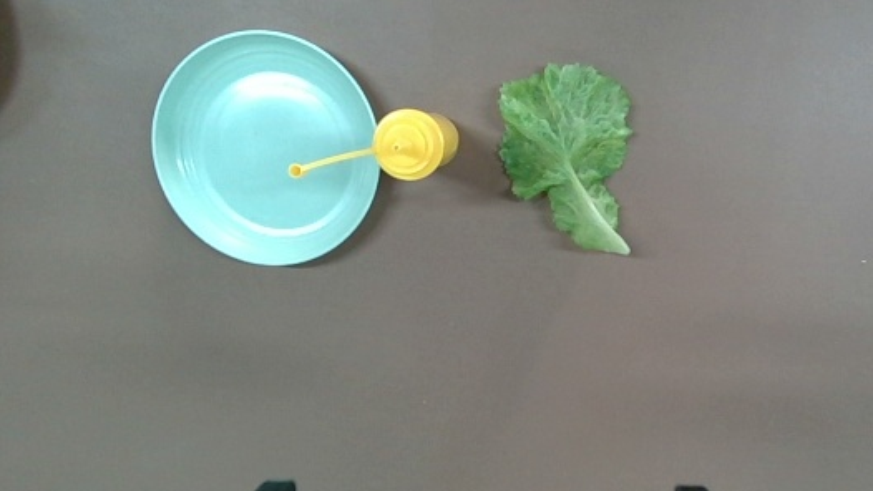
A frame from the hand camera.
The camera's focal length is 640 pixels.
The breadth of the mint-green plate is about 17.4 cm.
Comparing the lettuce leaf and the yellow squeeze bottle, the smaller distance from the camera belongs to the yellow squeeze bottle.
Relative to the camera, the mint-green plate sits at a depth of 56.6 cm.
